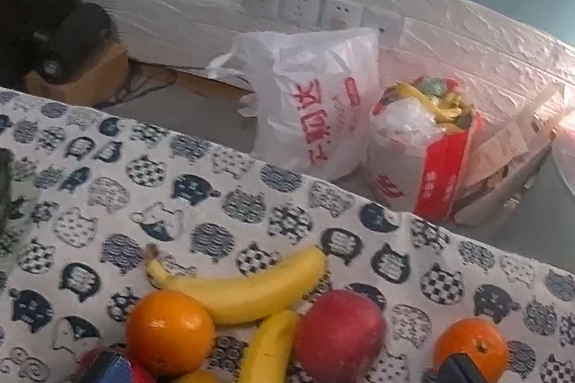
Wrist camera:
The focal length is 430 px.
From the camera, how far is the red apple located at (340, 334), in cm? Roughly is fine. 30cm
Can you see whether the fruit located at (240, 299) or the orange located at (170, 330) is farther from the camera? The fruit
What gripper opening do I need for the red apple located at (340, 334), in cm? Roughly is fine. 6cm
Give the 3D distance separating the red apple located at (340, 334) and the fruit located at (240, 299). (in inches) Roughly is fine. 3in
